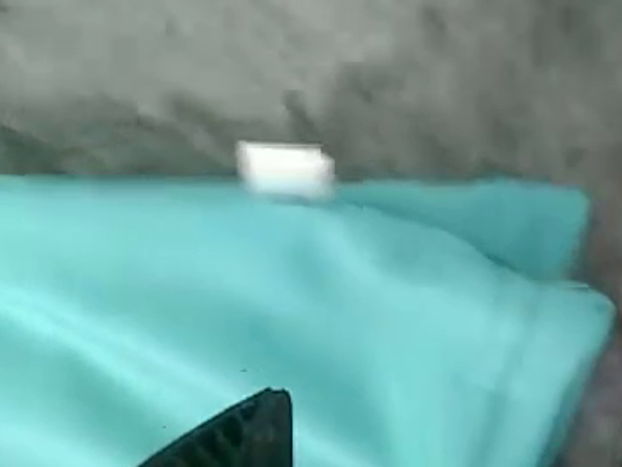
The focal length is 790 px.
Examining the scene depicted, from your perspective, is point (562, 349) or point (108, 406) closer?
point (562, 349)

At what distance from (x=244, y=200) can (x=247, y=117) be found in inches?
0.67

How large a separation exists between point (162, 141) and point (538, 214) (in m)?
0.076

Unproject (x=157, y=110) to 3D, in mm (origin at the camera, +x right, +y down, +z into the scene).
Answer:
(-29, -23, 156)

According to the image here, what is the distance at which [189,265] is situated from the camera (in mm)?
169

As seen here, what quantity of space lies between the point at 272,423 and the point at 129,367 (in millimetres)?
71

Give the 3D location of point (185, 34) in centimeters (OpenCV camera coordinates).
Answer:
(-2.3, -3.6, 15.0)

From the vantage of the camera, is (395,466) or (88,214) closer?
(88,214)

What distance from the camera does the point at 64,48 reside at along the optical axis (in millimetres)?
153

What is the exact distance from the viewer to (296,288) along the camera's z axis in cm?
17.1

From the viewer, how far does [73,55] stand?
6.02 inches

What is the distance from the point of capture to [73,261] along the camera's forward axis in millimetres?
170

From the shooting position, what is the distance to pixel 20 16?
0.495 ft

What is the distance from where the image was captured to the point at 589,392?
17.9 centimetres

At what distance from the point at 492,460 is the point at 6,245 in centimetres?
11.8

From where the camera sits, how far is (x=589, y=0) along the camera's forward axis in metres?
0.143

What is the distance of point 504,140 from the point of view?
15.5 centimetres

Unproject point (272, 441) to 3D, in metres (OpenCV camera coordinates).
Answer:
(-0.006, 0.032, 0.120)

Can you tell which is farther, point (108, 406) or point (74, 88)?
point (108, 406)

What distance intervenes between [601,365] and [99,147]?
118mm

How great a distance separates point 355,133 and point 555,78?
39mm
